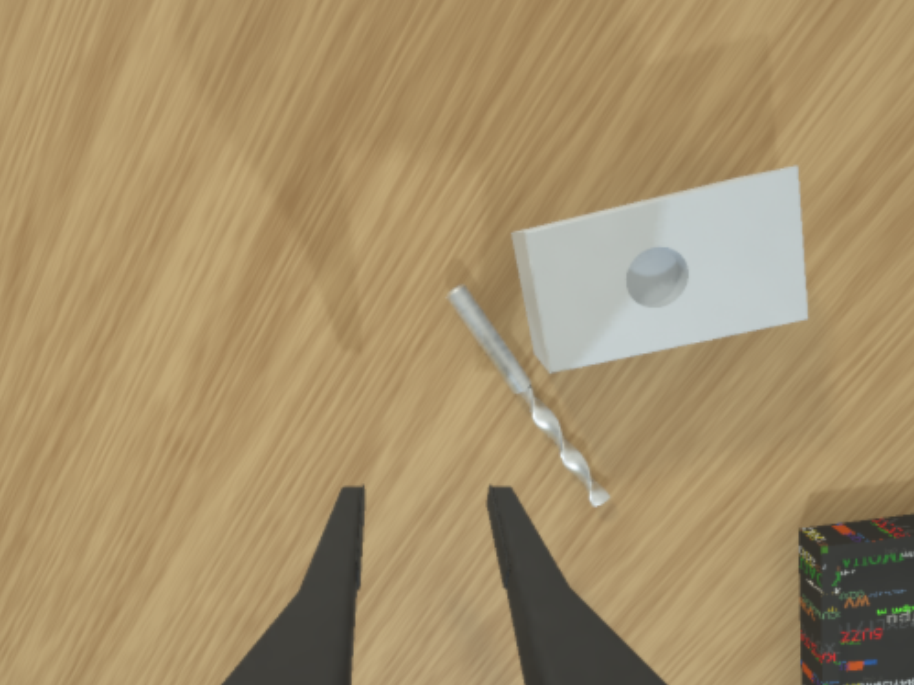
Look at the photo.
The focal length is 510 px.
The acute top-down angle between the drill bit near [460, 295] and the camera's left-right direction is 55 deg.
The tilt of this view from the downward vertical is 12 deg.
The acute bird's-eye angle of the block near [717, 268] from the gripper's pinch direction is 14 deg.
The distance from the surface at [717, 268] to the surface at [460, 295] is 6 centimeters.
